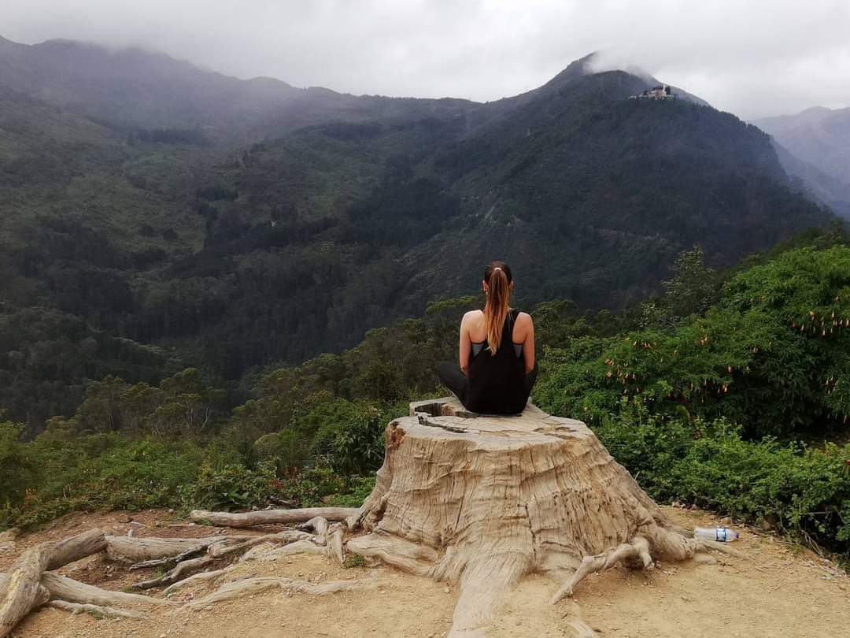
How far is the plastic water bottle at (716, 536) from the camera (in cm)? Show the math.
Edge pixels: (693, 534), (738, 536)
Actual span: about 32.6 cm
Span in the image = sqrt((738 - 693)^2 + (536 - 534)^2) = 45 px
Focal length: about 570 px
Distance from the camera = focal length * actual span / span in the image = 570 * 32.6 / 45 = 412.9 cm
